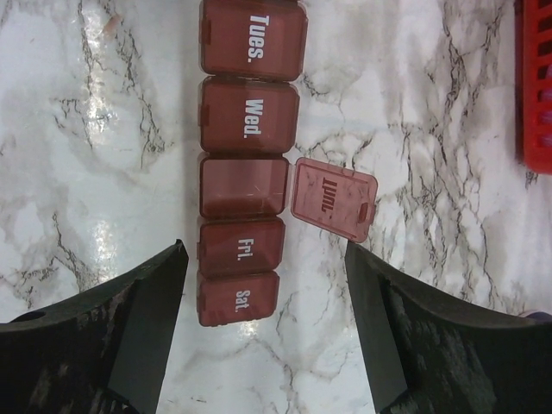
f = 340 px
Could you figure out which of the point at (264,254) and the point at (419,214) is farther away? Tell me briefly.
The point at (419,214).

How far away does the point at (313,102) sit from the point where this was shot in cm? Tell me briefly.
20.7 cm from the camera.

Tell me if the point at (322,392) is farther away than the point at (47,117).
Yes.

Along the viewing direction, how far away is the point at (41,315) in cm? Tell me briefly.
Estimated at 7.7 cm.

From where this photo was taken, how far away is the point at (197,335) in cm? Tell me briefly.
I'd estimate 20.8 cm.

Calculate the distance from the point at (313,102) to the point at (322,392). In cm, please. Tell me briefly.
Just about 19.3 cm.

